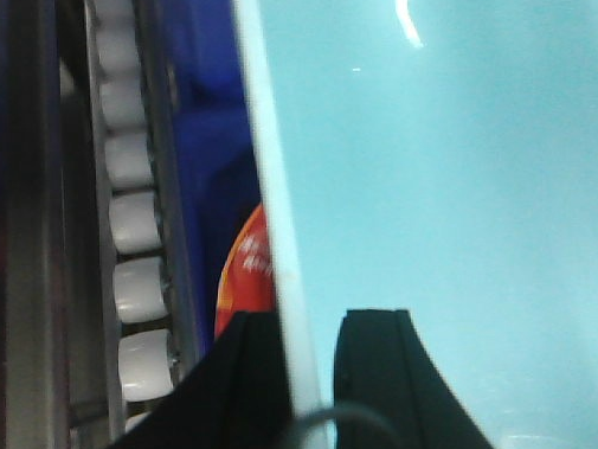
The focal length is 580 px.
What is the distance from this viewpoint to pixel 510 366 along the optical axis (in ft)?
0.676

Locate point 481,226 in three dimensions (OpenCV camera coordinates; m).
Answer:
(0.066, 0.001, 0.212)

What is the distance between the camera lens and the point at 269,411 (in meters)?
0.086

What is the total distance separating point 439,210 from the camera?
21.3 centimetres

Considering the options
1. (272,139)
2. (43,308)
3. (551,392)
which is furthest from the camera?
(43,308)

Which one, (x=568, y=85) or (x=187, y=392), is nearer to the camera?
(x=187, y=392)

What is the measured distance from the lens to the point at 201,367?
0.302 ft

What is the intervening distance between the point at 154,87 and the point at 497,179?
0.684ft

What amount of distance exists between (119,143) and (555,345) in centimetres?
25.2

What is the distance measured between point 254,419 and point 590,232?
0.569 feet

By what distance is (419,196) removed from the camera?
214 mm

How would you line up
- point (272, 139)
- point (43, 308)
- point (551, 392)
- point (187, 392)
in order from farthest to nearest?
1. point (43, 308)
2. point (551, 392)
3. point (272, 139)
4. point (187, 392)

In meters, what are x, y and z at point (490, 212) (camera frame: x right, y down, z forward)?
(0.070, -0.004, 0.212)

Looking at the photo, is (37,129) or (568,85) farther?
(37,129)

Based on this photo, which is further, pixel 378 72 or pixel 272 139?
pixel 378 72

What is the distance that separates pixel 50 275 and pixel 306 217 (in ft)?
0.508

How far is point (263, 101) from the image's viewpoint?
0.120 m

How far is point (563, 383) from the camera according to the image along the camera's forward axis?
8.08 inches

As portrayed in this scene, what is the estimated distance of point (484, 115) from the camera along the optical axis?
0.219 metres

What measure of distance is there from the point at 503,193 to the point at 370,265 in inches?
2.22

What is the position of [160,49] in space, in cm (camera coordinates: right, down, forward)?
(-8.1, -10.2, 33.6)

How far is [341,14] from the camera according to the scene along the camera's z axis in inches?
8.87

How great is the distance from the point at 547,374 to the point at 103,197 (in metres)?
0.239
